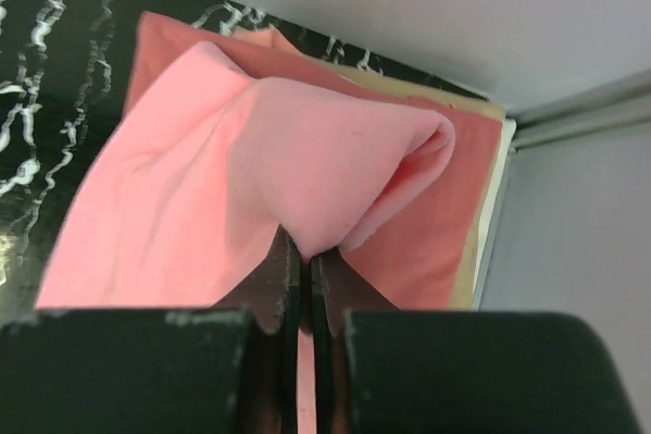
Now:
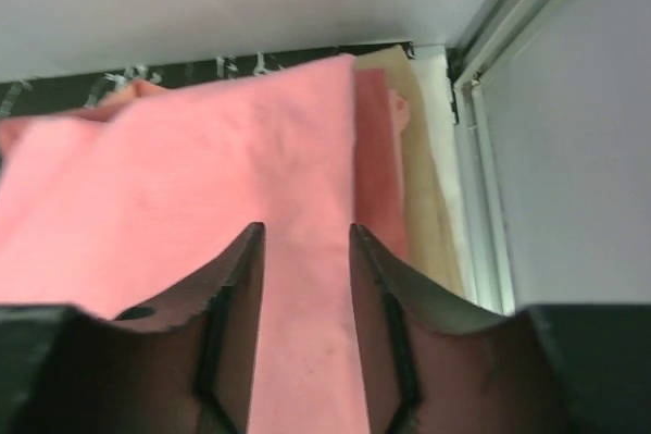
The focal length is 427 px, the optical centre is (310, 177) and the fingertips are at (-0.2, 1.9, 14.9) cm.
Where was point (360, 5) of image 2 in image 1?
[480, 57]
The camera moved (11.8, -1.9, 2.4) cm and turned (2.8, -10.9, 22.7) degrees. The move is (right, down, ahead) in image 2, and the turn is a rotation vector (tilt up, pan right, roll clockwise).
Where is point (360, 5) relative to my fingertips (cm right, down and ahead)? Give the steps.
In image 1: (480, 57)
Lens distortion: small
With the camera's turn undone = (480, 57) rotated by (-2.8, 10.9, -22.7) degrees = (514, -7)
Disparity in x = 514 - 360 = 154 px
Pixels from centre = 514 - 310 = 204 px
Depth = (focal length * move right - pixels from centre * move ahead) / disparity = (427 * 11.8 - 204 * 2.4) / 154 = (5038.6 - 489.6) / 154 = 4549 / 154 = 29.5 cm
Right of the camera = (x - centre x) * depth / focal length = (360 - 310) * 29.5 / 427 = 3.5 cm
Down from the camera = (y - centre y) * depth / focal length = (5 - 177) * 29.5 / 427 = -11.9 cm
From the fingertips = (right, down, depth) - fingertips = (3.5, -11.9, 29.5) - (-0.2, 1.9, 14.9) = (3.7, -13.8, 14.6) cm
Between the fingers? no
